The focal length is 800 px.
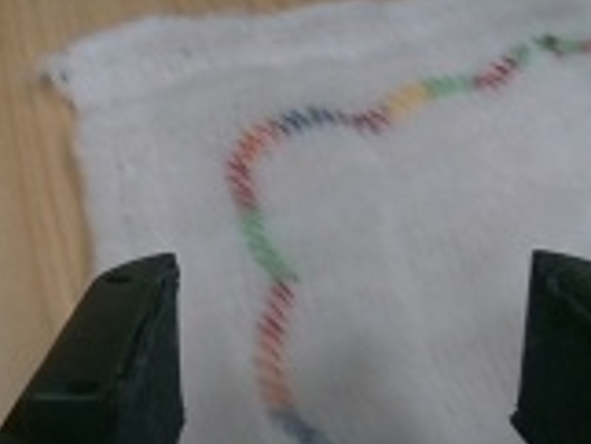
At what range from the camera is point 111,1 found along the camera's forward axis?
6.57 inches

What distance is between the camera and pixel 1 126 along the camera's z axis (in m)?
0.147

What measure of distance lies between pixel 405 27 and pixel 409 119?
0.083ft

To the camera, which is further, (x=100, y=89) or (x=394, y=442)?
(x=100, y=89)

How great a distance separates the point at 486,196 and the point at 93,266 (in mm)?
75

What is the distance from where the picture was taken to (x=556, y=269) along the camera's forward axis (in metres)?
0.094

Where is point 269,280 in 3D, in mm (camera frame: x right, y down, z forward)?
(-5, 10, 139)

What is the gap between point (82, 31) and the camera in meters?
0.162

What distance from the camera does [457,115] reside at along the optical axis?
0.540 ft

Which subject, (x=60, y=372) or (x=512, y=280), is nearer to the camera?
(x=60, y=372)

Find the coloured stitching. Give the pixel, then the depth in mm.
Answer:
(280,350), 132 mm

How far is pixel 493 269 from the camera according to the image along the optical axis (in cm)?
14.7

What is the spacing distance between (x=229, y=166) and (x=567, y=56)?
8.2 centimetres

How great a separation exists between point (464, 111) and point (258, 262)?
57 mm

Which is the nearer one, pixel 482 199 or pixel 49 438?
pixel 49 438

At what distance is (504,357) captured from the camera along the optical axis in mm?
138

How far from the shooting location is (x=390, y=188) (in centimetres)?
15.3

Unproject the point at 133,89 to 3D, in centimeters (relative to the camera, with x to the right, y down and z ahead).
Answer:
(-3.1, -2.6, 15.6)
